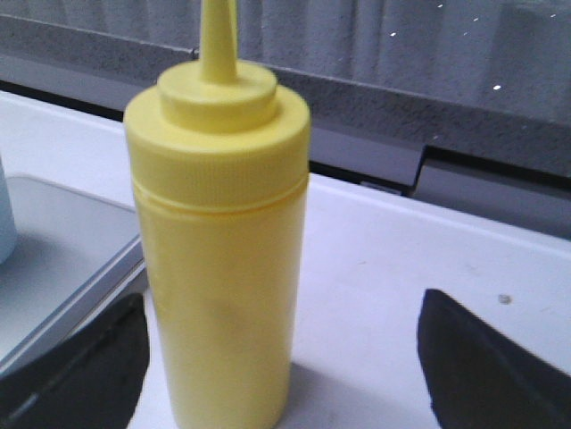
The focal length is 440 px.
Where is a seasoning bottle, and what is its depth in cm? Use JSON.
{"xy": [219, 134], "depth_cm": 13.2}
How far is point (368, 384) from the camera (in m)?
0.248
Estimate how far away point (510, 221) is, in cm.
37.9
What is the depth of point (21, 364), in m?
0.221
